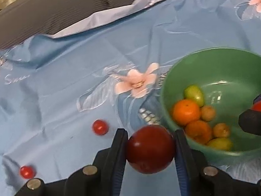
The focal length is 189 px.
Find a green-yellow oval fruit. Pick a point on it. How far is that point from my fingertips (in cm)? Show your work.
Where the fingertips would meet: pixel (152, 136), depth ≈ 13.1 cm
Green-yellow oval fruit: pixel (194, 95), depth ≈ 32.2 cm
Ahead = object depth - fingertip depth = 32.2 - 13.1 = 19.1 cm
Right of the fingertips ≈ 7.3 cm
Down from the fingertips ≈ -2.1 cm
Total distance = √(ahead² + right² + down²) = √(19.1² + 7.3² + (-2.1)²) = 20.6 cm
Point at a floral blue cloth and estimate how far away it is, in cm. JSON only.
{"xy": [53, 101], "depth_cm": 37.7}
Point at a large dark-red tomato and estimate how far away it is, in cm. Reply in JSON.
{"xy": [150, 149], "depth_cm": 10.3}
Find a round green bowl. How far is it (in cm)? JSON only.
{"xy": [229, 70], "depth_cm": 33.7}
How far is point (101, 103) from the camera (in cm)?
35.5
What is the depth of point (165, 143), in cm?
10.7
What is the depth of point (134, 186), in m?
0.248
